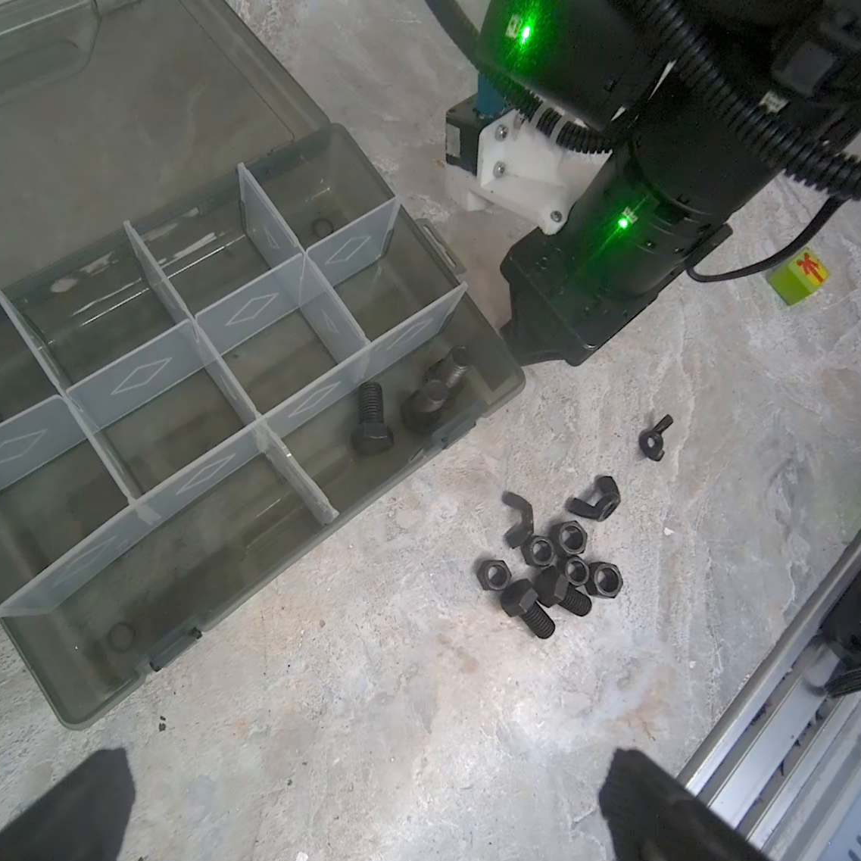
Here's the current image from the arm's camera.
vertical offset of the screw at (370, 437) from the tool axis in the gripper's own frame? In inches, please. down 1.2 inches
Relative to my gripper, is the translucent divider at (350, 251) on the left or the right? left
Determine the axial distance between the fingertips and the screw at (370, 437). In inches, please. 8.8 inches
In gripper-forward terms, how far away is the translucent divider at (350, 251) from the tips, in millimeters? 284 millimeters
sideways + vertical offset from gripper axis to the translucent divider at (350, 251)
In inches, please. left 0.6 inches, then up 2.5 inches
